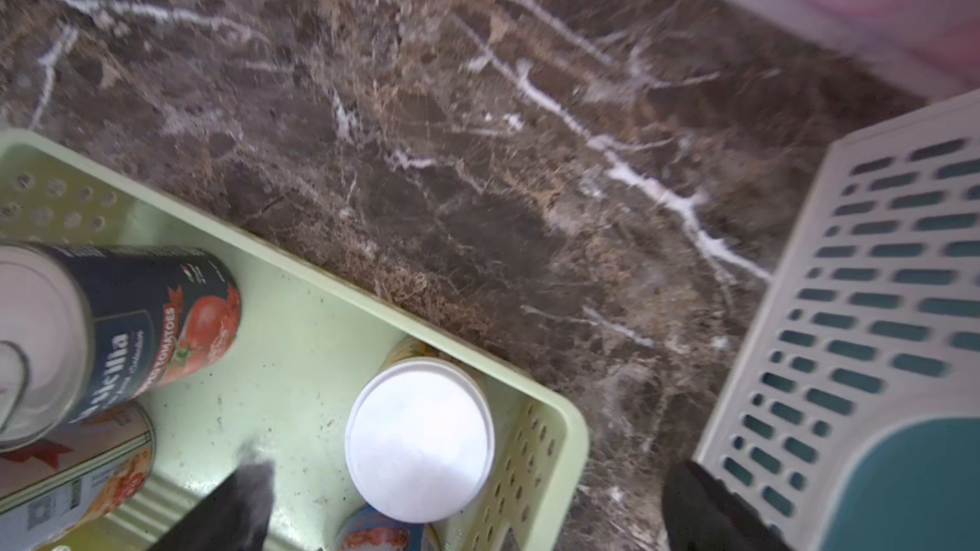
> Hey, how wide's the white lid @ (420, 440)?
(A) 5cm (B) 7cm
B
> Guess how far the white lid @ (420, 440) is from the lens.
(A) 9cm (B) 13cm (C) 20cm
C
